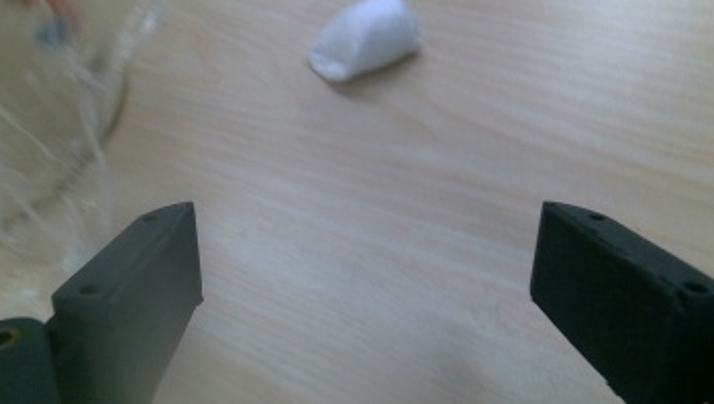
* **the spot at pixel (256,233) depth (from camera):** 15.7 centimetres
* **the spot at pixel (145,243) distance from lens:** 7.7 centimetres
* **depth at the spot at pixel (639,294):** 7.4 centimetres
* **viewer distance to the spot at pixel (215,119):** 18.1 centimetres
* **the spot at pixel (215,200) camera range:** 16.3 centimetres
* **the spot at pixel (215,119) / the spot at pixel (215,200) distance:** 3.9 centimetres
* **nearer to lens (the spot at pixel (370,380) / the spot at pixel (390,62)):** the spot at pixel (370,380)
